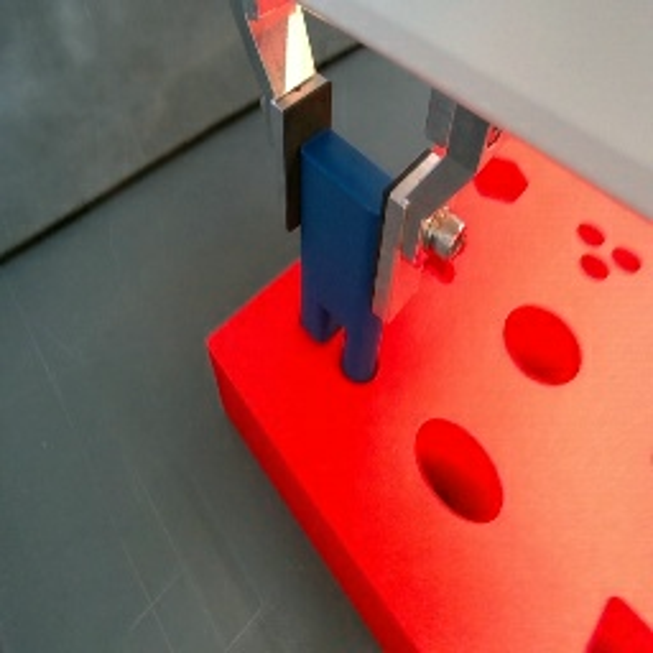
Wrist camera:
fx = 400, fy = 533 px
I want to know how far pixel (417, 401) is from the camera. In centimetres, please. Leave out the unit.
17.1

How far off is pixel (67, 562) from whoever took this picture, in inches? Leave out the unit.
7.2

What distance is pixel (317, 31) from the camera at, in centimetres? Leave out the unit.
38.6

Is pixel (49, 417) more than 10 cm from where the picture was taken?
Yes.

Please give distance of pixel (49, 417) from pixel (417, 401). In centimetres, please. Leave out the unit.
19.7

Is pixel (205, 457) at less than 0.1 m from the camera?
No.

